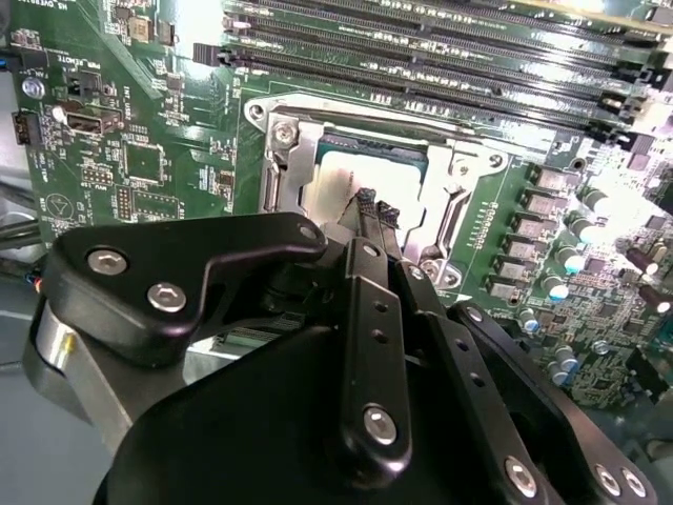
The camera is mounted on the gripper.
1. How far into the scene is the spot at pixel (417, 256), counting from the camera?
About 7.0 inches from the camera.
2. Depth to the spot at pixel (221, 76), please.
Approximately 6.1 inches.
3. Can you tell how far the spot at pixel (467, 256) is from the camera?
Its depth is about 7.2 inches.
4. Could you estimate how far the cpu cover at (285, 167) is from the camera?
Around 6.5 inches.
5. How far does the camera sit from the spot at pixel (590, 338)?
It's 7.8 inches away.
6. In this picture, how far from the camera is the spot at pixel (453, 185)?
6.5 inches, roughly.
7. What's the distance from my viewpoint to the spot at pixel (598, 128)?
Approximately 5.8 inches.
